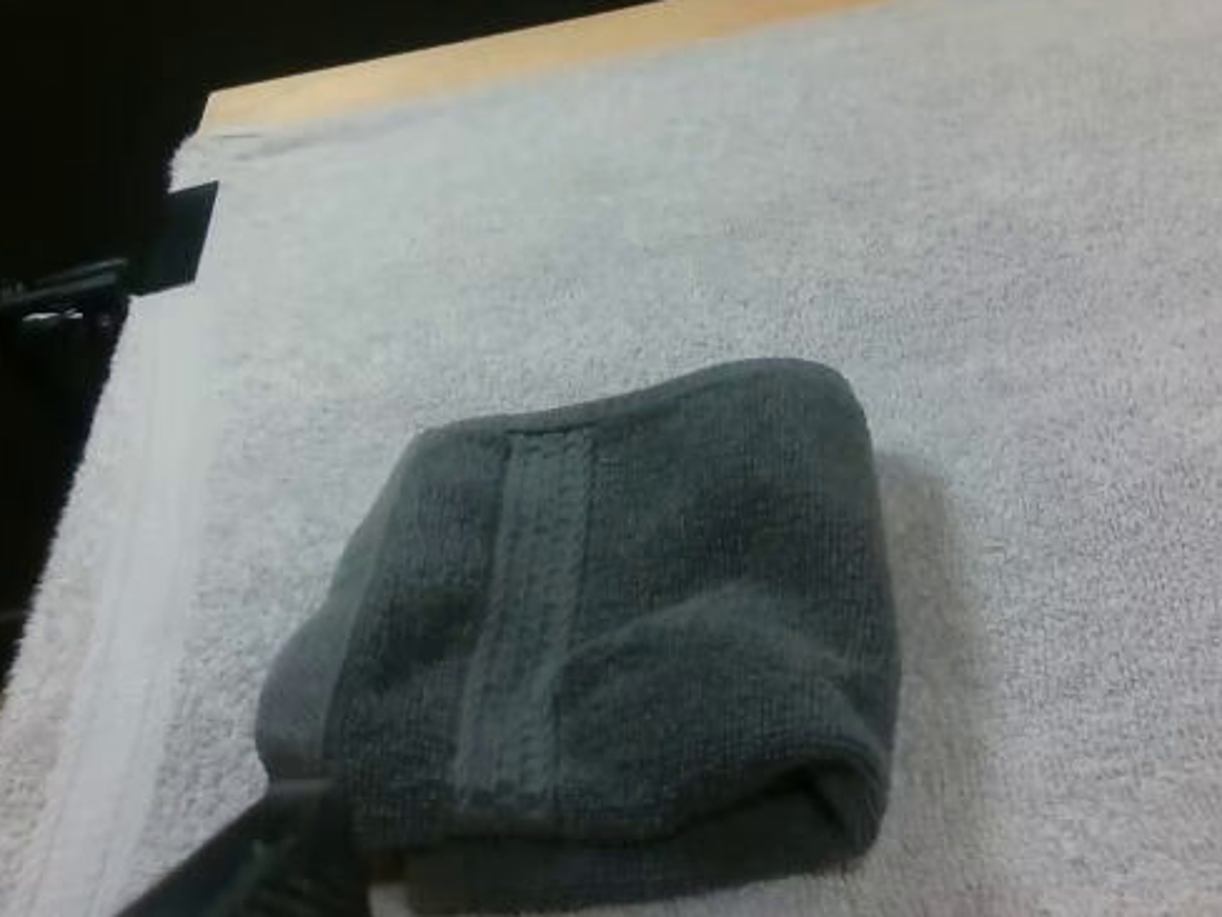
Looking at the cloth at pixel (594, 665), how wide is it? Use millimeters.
About 162 millimeters, judging by the image.
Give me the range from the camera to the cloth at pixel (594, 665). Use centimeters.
Around 35.7 centimeters.
